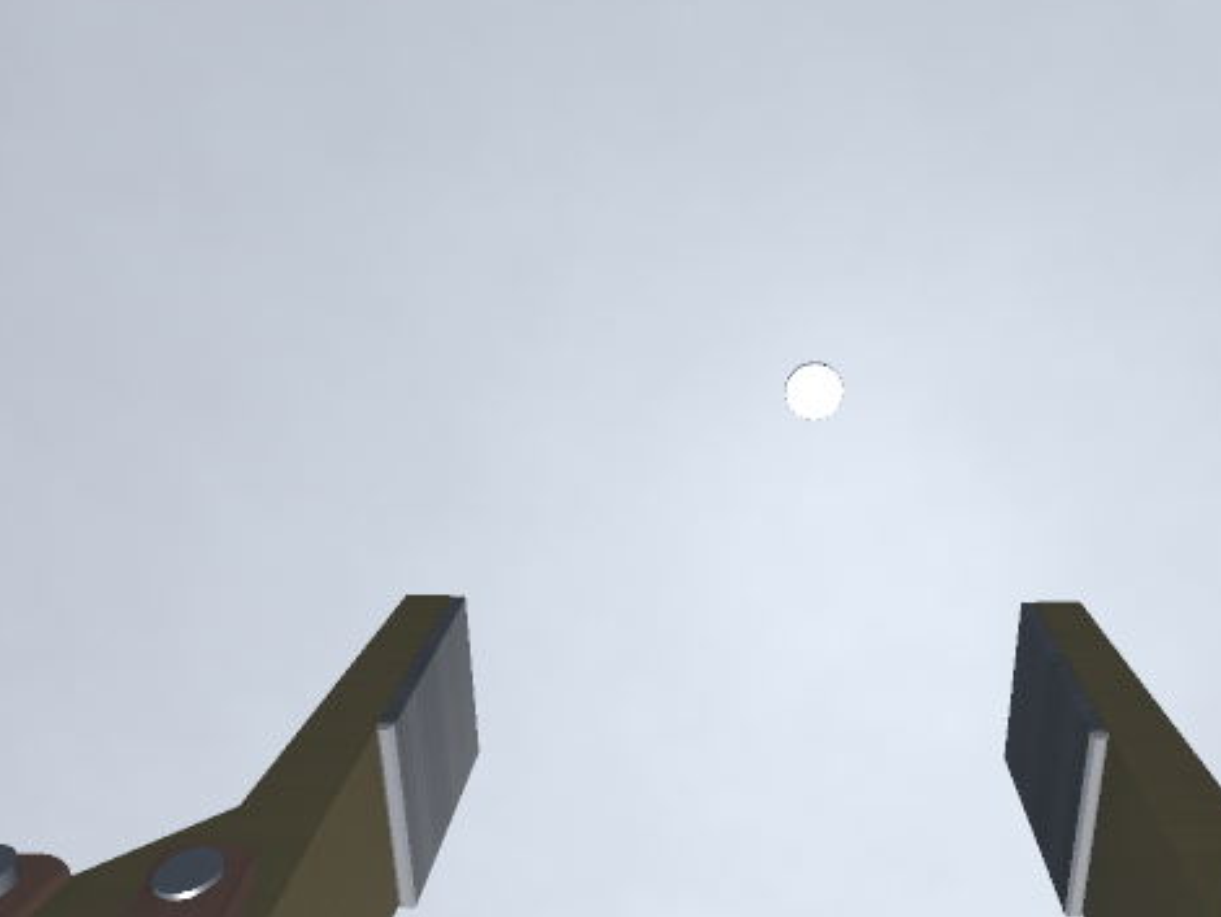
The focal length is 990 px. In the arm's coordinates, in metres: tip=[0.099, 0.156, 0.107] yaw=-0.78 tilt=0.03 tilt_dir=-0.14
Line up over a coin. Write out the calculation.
Coin: at (814, 390)
Going straight down, the gripper lands at: (730, 335)
Gap right in the image ~ 0.026 m
Gap up in the image ~ -0.016 m
Image right, in the arm's axes = (cos(yaw), sin(yaw)) = (cos(-0.78), sin(-0.78)) = (0.711, -0.703)
Image up, in the arm's axes = (-sin(yaw), cos(yaw)) = (0.703, 0.711)
Move = gap right * image right + gap up * image up = 0.026 * (0.711, -0.703) + (-0.016) * (0.703, 0.711) = (0.007, -0.030) m
Target = tip + move = (0.099, 0.156) + (0.007, -0.030) = (0.106, 0.126) m
Length of the move = sqrt(0.007**2 + (-0.030)**2) = 0.031 m
Already lined up (within 0.02 m)? 0.031 >= 0.02, so no
